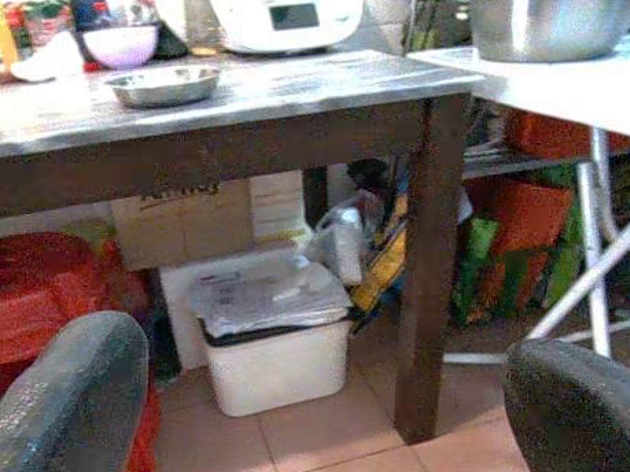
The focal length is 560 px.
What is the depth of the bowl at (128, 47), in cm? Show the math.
Physical size ≈ 12.2 cm
Edges: (89, 50), (155, 46)
Apparent size = √((155 − 89)² + (50 − 46)²) = 66 px
Depth = focal length × physical size / apparent size = 560 × 12.2 / 66 = 103.5 cm
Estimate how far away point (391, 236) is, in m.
1.203
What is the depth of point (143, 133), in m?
0.656
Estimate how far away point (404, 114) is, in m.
0.771
